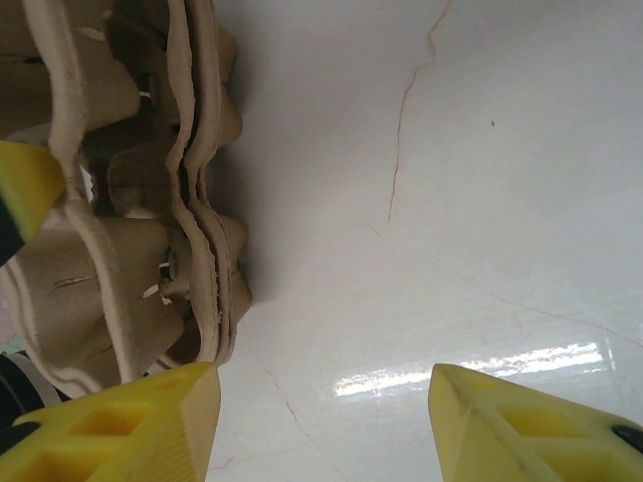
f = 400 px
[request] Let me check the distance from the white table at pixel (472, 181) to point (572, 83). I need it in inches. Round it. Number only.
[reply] 2
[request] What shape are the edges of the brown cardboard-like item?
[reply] Its edges are wavy.
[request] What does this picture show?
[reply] A gripper with yellow fingers is above a cracked, glossy white surface, with brown molded cartons or trays stacked at the left.
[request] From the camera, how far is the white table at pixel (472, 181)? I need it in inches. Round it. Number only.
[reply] 7
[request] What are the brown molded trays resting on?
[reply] They are on the white surface.
